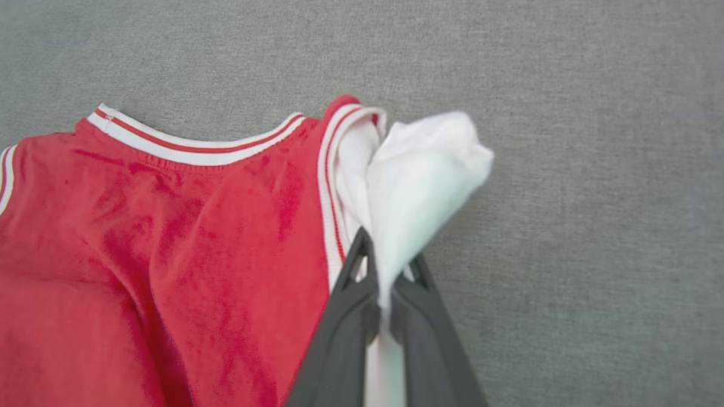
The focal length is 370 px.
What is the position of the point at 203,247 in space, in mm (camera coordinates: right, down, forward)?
(-77, 21, 181)

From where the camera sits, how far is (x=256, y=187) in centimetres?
18.7

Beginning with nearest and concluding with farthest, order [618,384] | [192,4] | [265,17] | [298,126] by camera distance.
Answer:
[618,384], [298,126], [265,17], [192,4]

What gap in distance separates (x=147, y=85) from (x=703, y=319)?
33.5 centimetres

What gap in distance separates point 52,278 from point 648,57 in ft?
1.074

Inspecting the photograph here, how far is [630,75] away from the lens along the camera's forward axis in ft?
0.587

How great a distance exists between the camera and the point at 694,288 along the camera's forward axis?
14.3cm

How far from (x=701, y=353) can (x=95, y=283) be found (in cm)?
27.3

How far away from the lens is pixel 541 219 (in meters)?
0.165

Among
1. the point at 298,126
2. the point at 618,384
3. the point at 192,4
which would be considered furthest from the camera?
the point at 192,4

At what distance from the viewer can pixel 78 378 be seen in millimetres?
157

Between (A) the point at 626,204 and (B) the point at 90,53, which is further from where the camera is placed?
(B) the point at 90,53

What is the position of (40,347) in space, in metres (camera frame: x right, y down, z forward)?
(-0.149, 0.067, 0.170)

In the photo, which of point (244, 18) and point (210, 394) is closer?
point (210, 394)

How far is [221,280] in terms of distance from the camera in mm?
172

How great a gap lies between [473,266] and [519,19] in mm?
145

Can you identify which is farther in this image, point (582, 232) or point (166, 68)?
point (166, 68)

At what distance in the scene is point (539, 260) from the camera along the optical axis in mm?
160

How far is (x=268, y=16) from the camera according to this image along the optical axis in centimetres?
25.5

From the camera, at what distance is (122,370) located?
0.501 feet

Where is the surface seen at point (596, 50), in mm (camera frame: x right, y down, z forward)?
(124, -81, 189)

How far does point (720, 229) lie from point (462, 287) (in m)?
0.114

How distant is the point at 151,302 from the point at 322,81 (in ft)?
0.488
